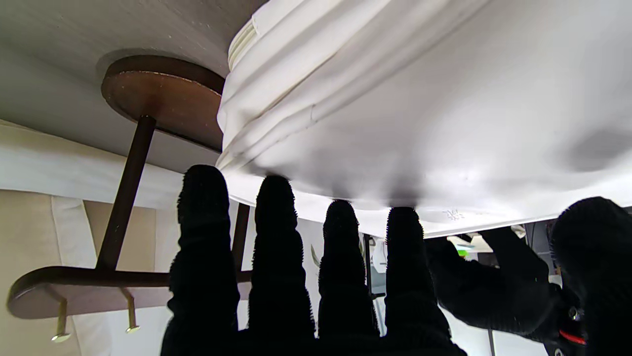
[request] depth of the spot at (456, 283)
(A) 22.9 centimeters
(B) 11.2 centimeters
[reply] A
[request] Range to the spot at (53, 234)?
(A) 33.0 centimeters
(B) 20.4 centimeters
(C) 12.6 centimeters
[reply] A
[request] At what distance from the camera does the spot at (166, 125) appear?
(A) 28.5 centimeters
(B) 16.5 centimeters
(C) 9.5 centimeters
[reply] A
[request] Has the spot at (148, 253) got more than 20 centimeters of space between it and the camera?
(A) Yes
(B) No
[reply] A
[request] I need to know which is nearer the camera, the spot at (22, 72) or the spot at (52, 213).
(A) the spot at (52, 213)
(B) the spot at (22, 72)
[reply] B
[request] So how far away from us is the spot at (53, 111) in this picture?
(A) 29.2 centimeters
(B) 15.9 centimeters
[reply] A
